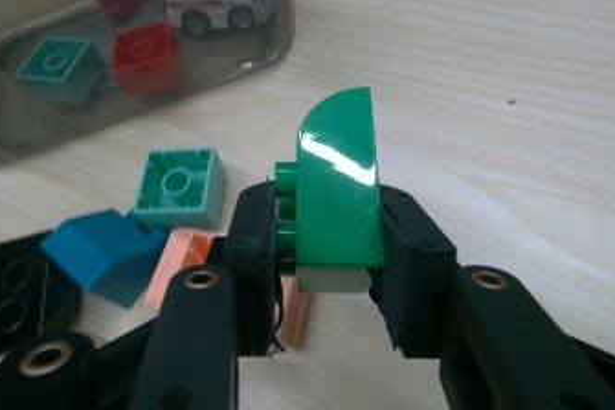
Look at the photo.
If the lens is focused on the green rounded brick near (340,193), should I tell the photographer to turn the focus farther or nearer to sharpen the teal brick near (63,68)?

farther

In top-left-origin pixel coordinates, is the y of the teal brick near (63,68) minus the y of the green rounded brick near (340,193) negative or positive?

negative

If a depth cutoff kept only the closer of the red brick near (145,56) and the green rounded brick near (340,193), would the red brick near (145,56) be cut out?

yes

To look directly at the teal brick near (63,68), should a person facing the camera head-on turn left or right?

right

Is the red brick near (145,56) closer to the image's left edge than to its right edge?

yes

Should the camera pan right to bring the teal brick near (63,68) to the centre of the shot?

no

